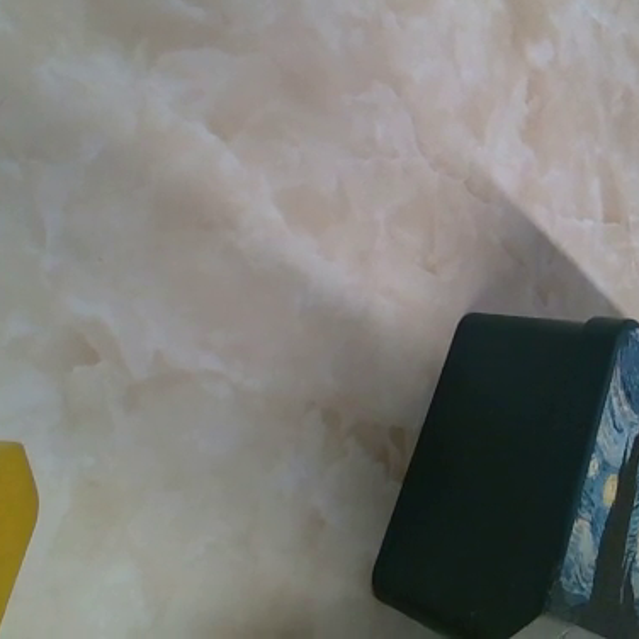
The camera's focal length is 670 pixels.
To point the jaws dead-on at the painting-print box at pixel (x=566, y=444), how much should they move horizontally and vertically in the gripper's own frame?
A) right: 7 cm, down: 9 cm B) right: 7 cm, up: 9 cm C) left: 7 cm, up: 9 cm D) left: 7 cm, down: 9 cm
A
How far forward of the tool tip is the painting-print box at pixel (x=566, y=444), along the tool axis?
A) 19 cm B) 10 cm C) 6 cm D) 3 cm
B
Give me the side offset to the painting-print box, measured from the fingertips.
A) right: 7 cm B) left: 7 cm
A
